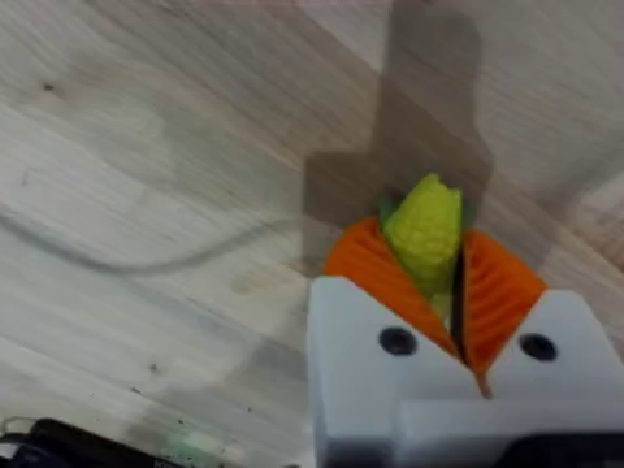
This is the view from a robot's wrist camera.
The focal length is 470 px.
the spot at pixel (238, 255) camera range - 20.9 cm
camera distance difference the spot at pixel (547, 246) vs the spot at pixel (146, 50) - 4.3 cm
camera depth of the spot at pixel (507, 233) - 20.2 cm
depth reading for the spot at pixel (589, 87) - 17.1 cm
the spot at pixel (456, 20) camera depth - 16.0 cm
the spot at pixel (415, 105) camera distance - 17.4 cm
3D dist the spot at pixel (547, 246) to the spot at pixel (146, 50) - 17.8 cm
